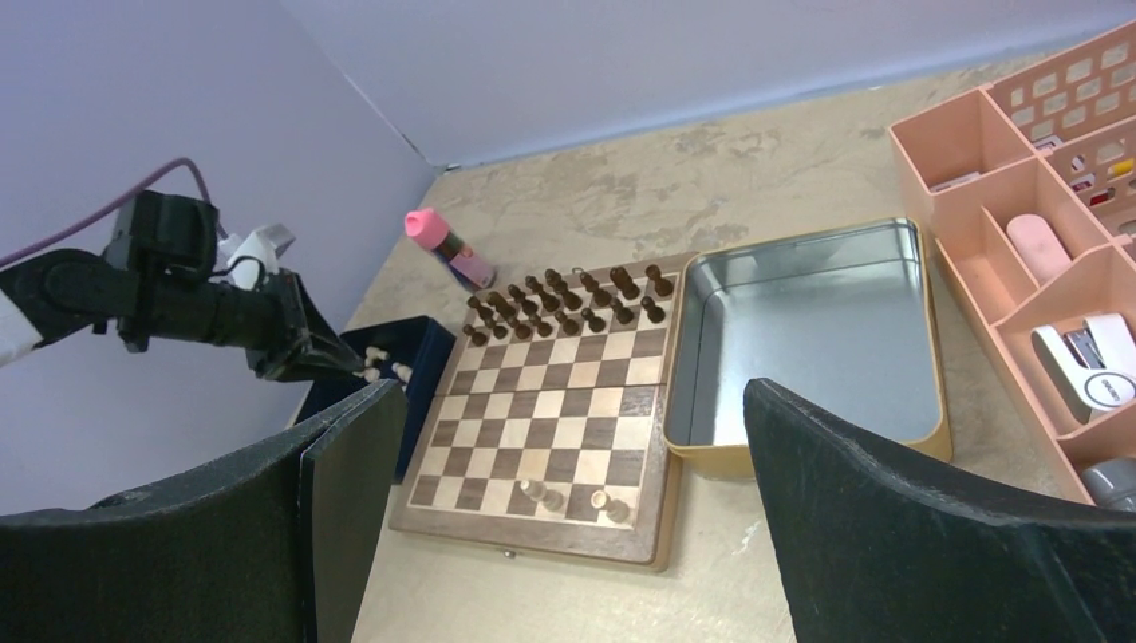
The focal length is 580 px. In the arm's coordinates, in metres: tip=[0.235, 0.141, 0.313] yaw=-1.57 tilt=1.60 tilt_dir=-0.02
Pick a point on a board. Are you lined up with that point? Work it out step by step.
Board: pixel (549, 402)
Where the gripper would land if lowered straight down: (837, 635)
Error right in the image ≈ -0.193 m
Error up in the image ≈ 0.215 m
Image right, in the arm's axes = (cos(yaw), sin(yaw)) = (cos(-1.57), sin(-1.57)) = (0.001, -1.000)
Image up, in the arm's axes = (-sin(yaw), cos(yaw)) = (1.000, 0.001)
Move = error right × image right + error up × image up = -0.193 × (0.001, -1.000) + 0.215 × (1.000, 0.001) = (0.215, 0.193) m
New position = tip + move = (0.235, 0.141) + (0.215, 0.193) = (0.450, 0.334) m
Distance to move = √(0.215² + 0.193²) = 0.289 m
Lined up (within 0.02 m)? 0.289 ≥ 0.02, so no
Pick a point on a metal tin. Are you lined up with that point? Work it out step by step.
Metal tin: pixel (807, 314)
Where the gripper would land if lowered straight down: (837, 635)
Error right in the image ≈ 0.043 m (as if seen from straight overhead; perspective puts the point's pixel left of the landing spot)
Error up in the image ≈ 0.236 m
Image right, in the arm's axes = (cos(yaw), sin(yaw)) = (cos(-1.57), sin(-1.57)) = (0.001, -1.000)
Image up, in the arm's axes = (-sin(yaw), cos(yaw)) = (1.000, 0.001)
Move = error right × image right + error up × image up = 0.043 × (0.001, -1.000) + 0.236 × (1.000, 0.001) = (0.236, -0.043) m
New position = tip + move = (0.235, 0.141) + (0.236, -0.043) = (0.471, 0.098) m
Distance to move = √(0.236² + (-0.043)²) = 0.240 m
Lined up (within 0.02 m)? 0.240 ≥ 0.02, so no
